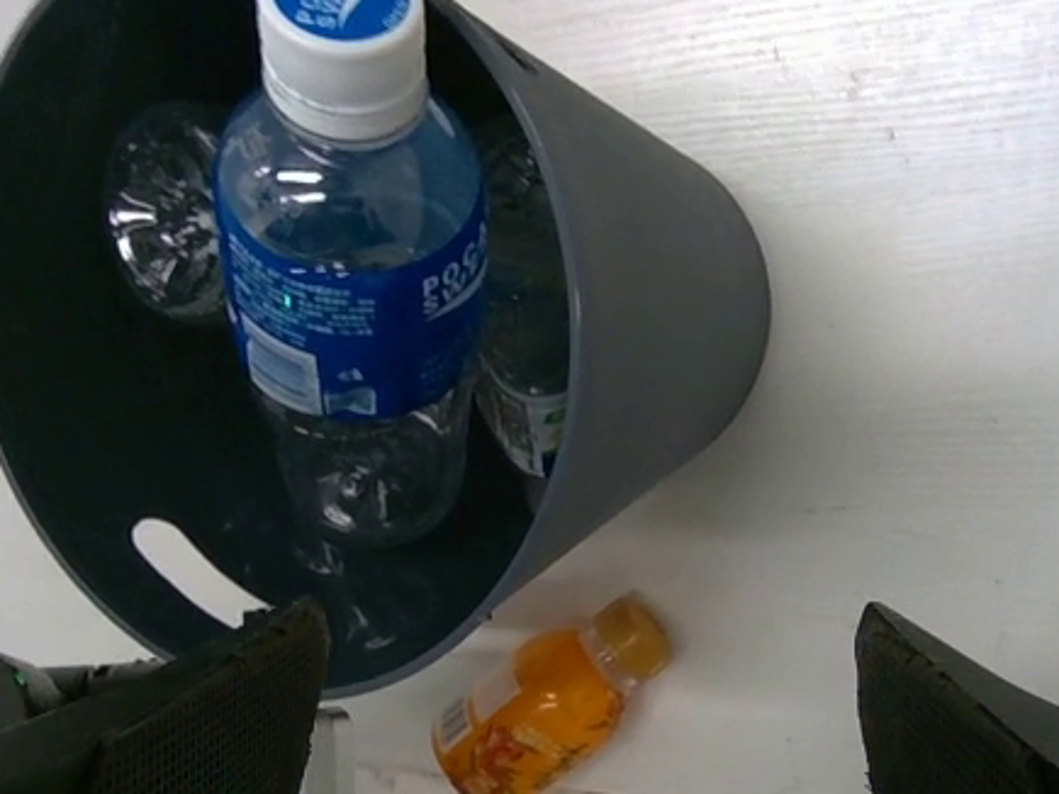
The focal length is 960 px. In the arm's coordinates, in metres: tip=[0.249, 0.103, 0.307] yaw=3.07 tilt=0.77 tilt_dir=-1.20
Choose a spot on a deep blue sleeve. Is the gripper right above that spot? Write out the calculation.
Deep blue sleeve: pixel (373, 310)
Going straight down, the gripper lands at: (875, 425)
Gap right in the image ≈ -0.076 m
Gap up in the image ≈ 0.048 m
Image right, in the arm's axes = (cos(yaw), sin(yaw)) = (cos(3.07), sin(3.07)) = (-0.997, 0.072)
Image up, in the arm's axes = (-sin(yaw), cos(yaw)) = (-0.072, -0.997)
Move = gap right × image right + gap up × image up = -0.076 × (-0.997, 0.072) + 0.048 × (-0.072, -0.997) = (0.072, -0.053) m
Target = tip + move = (0.249, 0.103) + (0.072, -0.053) = (0.321, 0.050) m
Distance to move = √(0.072² + (-0.053)²) = 0.089 m
Lined up (within 0.02 m)? 0.089 ≥ 0.02, so no
